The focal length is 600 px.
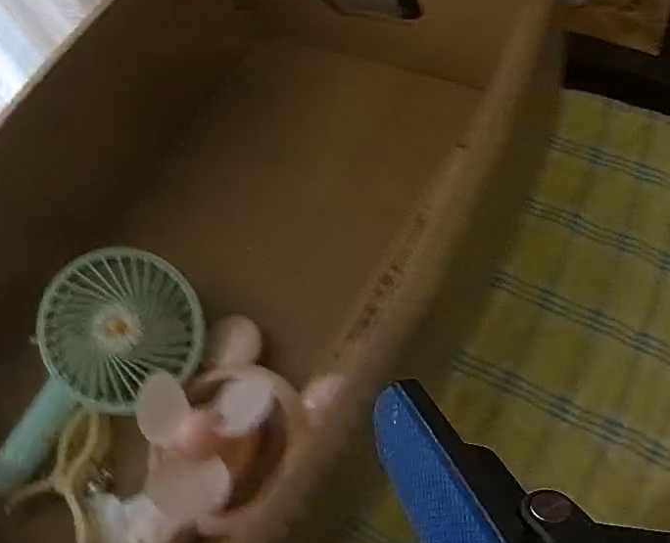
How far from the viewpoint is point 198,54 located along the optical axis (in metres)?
0.376

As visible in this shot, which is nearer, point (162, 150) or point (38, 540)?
point (38, 540)

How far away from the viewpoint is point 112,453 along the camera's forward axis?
297 mm

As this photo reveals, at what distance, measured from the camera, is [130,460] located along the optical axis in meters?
0.295

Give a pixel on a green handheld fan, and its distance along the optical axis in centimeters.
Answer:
[107, 331], 28.2 centimeters

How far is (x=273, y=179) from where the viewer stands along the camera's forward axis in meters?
0.362

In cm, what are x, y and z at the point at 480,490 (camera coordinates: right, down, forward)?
(2.4, 3.3, 8.7)

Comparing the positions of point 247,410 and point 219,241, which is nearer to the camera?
point 247,410

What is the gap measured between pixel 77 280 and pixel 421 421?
23.4 centimetres

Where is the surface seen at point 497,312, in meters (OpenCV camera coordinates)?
(0.084, 0.022, 0.303)

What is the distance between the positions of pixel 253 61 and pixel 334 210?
145 mm

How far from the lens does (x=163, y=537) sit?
252 mm

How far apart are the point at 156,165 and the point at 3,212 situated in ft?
0.378

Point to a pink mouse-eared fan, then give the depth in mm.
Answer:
[215, 429], 252 mm

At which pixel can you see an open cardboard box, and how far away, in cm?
(508,115), 21.7 cm

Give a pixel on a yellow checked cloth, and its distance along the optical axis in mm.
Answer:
[577,272], 304 mm

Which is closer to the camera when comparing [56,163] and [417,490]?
[417,490]

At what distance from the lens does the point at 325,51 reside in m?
0.400

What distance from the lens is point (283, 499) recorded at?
0.172 m

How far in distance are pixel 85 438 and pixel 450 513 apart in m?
0.263

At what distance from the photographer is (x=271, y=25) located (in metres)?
0.398
